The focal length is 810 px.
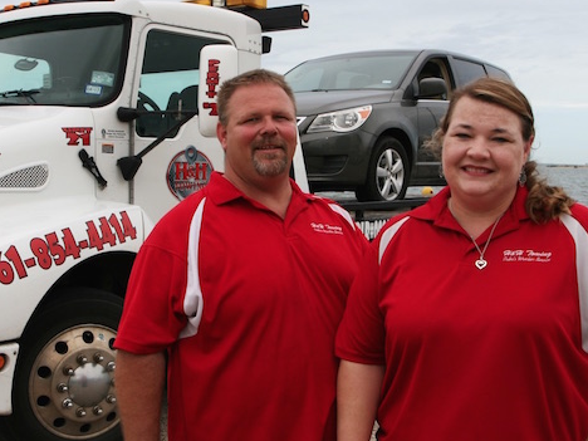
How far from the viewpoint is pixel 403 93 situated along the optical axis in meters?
7.31

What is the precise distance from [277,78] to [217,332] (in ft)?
2.73

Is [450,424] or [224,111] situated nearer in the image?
[450,424]

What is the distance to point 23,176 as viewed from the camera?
4341mm

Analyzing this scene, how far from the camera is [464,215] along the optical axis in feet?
7.37

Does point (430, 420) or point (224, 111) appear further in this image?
point (224, 111)

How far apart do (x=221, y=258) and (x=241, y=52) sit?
3.25 metres

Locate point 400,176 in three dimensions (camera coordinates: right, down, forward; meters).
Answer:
(0.93, -0.39, 7.12)

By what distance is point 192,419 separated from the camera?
235 centimetres

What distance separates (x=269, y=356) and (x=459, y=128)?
2.71 ft

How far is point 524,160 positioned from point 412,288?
0.48 m

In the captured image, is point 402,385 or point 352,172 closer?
point 402,385

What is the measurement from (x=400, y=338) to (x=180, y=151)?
3.05m

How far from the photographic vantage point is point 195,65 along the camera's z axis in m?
5.03

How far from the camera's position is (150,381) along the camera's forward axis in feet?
7.64

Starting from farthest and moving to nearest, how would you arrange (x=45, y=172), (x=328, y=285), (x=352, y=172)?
(x=352, y=172) → (x=45, y=172) → (x=328, y=285)

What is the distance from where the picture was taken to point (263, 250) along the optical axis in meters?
2.37

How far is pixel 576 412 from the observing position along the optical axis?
83.1 inches

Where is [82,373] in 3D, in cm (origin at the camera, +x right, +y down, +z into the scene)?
(-110, 79, 417)

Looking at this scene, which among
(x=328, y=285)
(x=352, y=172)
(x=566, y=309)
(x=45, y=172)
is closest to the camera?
(x=566, y=309)

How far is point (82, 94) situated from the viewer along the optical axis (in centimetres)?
466

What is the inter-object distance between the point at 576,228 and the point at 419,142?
210 inches

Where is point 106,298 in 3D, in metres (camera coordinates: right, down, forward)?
(-1.01, 0.42, 4.36)
